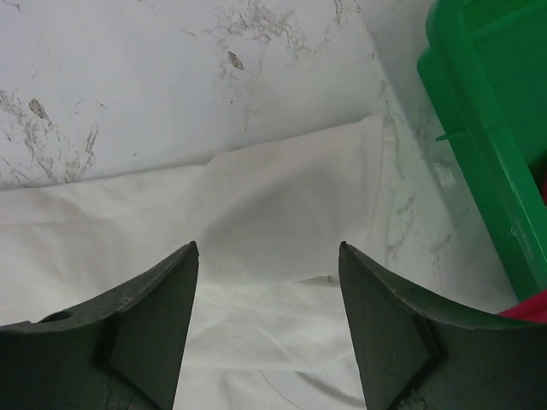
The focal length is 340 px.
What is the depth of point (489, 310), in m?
0.209
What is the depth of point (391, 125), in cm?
20.3
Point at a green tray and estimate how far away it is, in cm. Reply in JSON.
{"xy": [481, 34], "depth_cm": 19.4}
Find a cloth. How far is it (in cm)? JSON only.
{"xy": [268, 211], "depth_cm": 19.8}
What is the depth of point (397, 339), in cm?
8.0
